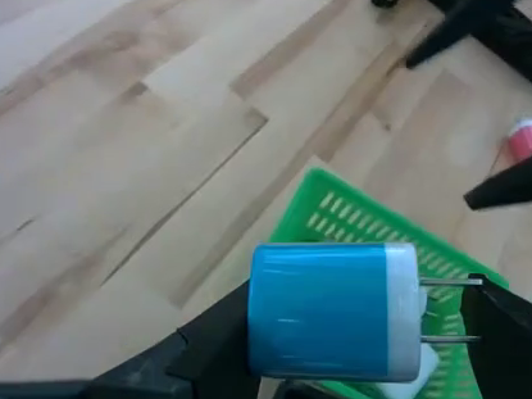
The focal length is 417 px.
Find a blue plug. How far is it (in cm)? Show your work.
Location: (337, 311)
Opposite edges: (360, 382), (365, 243)
Size in pixels = sqrt((365 - 360)^2 + (382 - 243)^2) = 139 px
Physical size: about 2.7 cm
Distance = focal length * physical size / size in pixels = 417 * 2.7 / 139 = 8.1 cm
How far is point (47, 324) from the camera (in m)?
0.22
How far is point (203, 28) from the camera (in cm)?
34.1
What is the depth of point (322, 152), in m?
0.33
